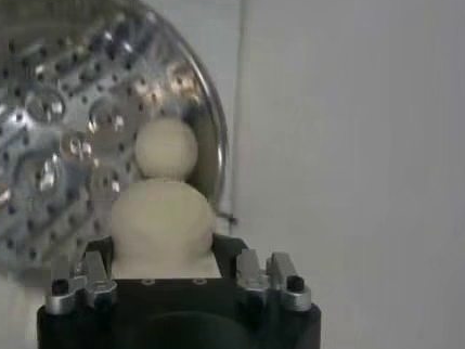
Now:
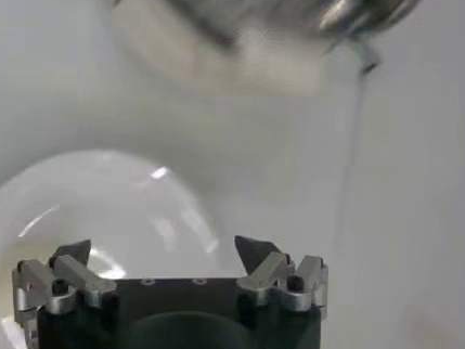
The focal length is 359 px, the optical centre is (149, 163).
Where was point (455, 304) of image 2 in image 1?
out of view
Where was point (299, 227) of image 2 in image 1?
out of view
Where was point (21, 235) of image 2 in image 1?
out of view
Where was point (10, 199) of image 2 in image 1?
out of view
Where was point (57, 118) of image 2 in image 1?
out of view
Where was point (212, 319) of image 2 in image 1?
on the gripper
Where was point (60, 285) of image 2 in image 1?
on the gripper
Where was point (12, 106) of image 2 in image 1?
out of view
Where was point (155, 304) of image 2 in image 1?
on the gripper
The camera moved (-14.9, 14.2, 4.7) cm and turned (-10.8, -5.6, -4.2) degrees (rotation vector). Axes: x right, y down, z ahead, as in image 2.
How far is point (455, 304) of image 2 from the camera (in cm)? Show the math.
Match in image 1: out of view, so can't triangulate
Depth ≈ 63.7 cm
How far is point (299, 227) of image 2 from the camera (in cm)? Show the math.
Match in image 1: out of view, so can't triangulate
Depth ≈ 53.0 cm
